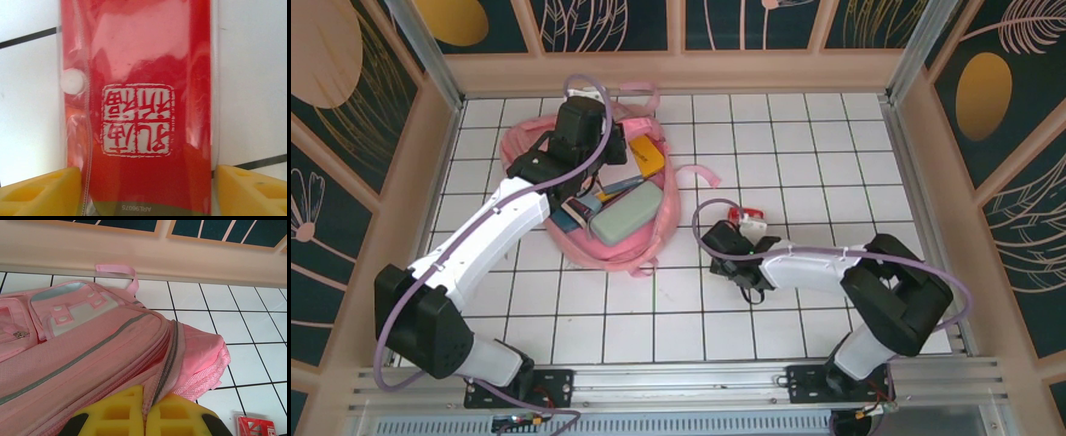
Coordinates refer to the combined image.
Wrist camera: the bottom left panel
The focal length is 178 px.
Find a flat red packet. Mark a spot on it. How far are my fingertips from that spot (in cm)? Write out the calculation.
Where the fingertips would meet: at (145, 393), depth ≈ 9.4 cm
Flat red packet: at (255, 427), depth ≈ 34.1 cm
Ahead = object depth - fingertip depth = 34.1 - 9.4 = 24.7 cm
Right of the fingertips ≈ 21.8 cm
Down from the fingertips ≈ 15.6 cm
Distance = sqrt(ahead^2 + right^2 + down^2) = sqrt(24.7^2 + 21.8^2 + 15.6^2) = 36.5 cm
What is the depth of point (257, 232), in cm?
44.6
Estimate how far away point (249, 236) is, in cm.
45.2
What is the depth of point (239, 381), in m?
0.393
